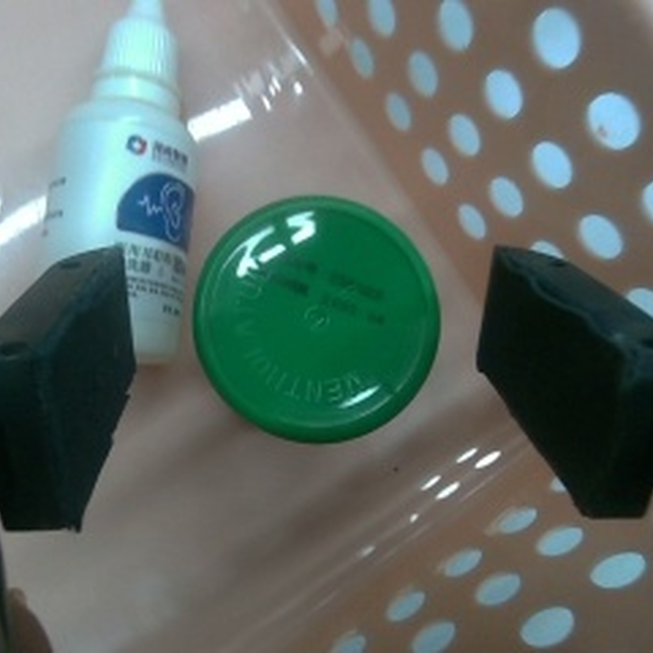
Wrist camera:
[INFO] width of the green cap: 3.9 cm.
[INFO] deeper object, the green cap vs the small white dropper bottle: The small white dropper bottle.
